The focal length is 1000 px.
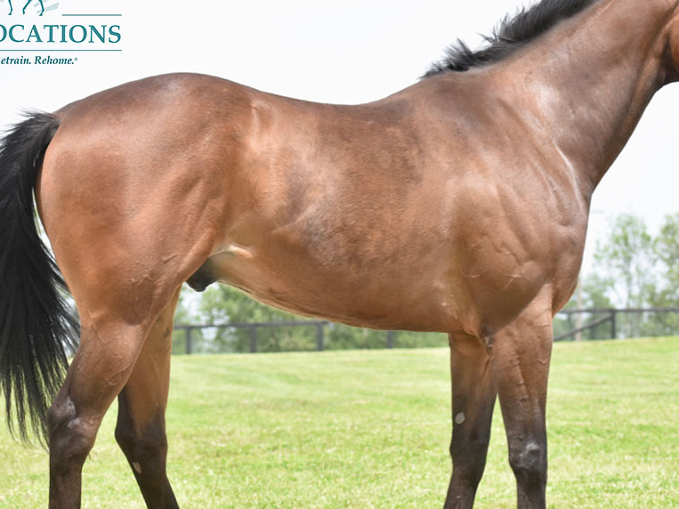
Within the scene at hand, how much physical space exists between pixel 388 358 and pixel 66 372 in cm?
2002

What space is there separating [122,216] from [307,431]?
9.13m

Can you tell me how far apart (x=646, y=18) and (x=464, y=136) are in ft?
3.94

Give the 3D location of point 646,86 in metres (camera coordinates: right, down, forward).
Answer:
(1.59, -0.87, 5.19)

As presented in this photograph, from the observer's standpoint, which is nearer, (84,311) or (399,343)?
(84,311)

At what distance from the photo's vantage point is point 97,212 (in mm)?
4328

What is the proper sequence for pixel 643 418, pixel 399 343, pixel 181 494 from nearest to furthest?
pixel 181 494, pixel 643 418, pixel 399 343

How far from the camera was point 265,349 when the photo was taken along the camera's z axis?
41.2 meters

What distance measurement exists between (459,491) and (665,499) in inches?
163

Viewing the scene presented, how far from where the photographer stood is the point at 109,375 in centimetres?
429

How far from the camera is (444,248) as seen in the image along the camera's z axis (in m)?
4.64

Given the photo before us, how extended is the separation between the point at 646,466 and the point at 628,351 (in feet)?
55.4

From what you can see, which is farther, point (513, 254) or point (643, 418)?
point (643, 418)

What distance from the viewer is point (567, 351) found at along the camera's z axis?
87.1 feet

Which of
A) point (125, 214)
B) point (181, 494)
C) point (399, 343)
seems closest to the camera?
point (125, 214)

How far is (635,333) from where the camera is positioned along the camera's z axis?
45.1 meters

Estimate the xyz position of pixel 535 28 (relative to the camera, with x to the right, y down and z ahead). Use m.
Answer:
(1.03, -1.18, 5.28)

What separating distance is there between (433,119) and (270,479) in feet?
19.4

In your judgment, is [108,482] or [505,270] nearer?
[505,270]

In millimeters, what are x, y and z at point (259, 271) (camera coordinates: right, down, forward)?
(-362, 79, 4559)

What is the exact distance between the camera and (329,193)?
4.51 meters

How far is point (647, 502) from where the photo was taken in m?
8.30

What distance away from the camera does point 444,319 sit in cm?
473
